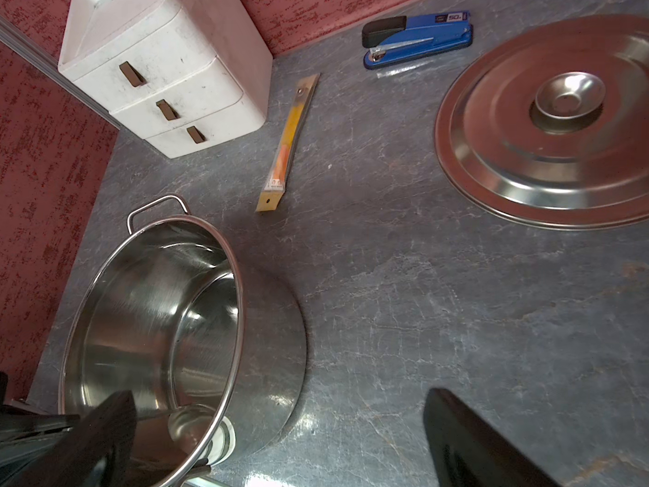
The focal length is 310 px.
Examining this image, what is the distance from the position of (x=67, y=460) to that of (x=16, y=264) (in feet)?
2.757

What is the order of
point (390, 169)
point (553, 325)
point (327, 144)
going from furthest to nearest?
point (327, 144) > point (390, 169) > point (553, 325)

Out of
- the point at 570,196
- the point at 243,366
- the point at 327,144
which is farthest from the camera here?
the point at 327,144

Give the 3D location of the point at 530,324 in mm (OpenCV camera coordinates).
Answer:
(199, 74, 348)

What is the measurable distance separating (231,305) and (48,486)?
0.425m

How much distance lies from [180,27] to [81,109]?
591 millimetres

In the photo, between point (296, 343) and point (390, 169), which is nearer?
point (296, 343)

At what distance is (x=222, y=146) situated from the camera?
1.997 ft

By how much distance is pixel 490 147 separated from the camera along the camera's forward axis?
405mm

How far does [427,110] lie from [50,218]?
33.81 inches

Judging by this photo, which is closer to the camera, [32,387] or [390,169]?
[390,169]

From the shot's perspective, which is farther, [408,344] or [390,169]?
[390,169]

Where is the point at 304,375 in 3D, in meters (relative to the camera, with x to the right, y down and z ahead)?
(-0.029, 0.157, 0.401)

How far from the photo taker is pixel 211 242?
373 mm

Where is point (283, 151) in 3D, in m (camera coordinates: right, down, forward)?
(-0.075, -0.147, 0.521)

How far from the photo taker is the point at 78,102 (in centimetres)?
74.3

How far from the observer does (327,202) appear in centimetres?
47.6

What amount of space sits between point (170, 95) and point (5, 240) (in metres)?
0.508

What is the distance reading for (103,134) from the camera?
2.645 ft

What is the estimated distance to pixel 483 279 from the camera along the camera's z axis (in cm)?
37.5

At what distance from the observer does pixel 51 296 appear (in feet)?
2.178

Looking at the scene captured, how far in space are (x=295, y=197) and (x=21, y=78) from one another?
74.5 cm

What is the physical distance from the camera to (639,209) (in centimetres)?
34.8
